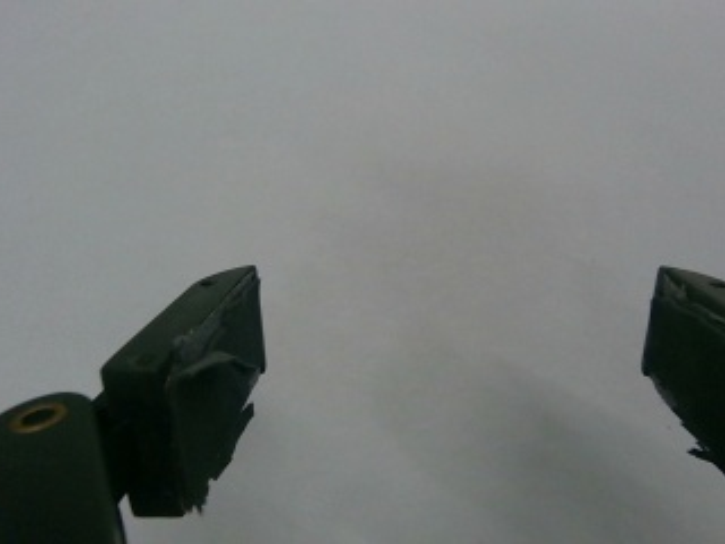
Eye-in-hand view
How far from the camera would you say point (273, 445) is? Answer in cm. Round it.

Its depth is about 13 centimetres.

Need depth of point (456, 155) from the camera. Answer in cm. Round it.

Somewhere near 17 centimetres.

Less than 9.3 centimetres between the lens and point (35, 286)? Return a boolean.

false

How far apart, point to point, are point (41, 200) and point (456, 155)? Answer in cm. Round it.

15 centimetres

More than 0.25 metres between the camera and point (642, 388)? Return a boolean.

false

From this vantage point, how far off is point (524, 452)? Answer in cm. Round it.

Roughly 12 centimetres.

